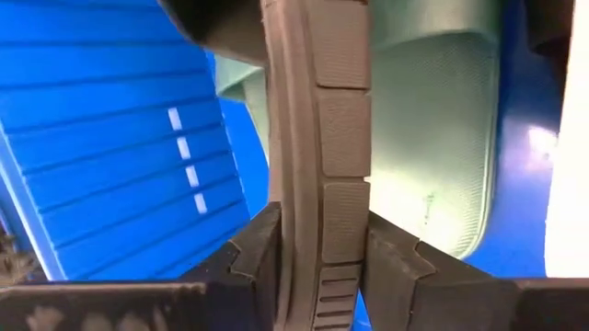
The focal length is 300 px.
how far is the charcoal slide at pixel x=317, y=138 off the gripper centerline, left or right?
0.4 centimeters left
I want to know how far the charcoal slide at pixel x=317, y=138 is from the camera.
7.9 centimeters
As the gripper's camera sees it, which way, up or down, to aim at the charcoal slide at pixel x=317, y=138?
up
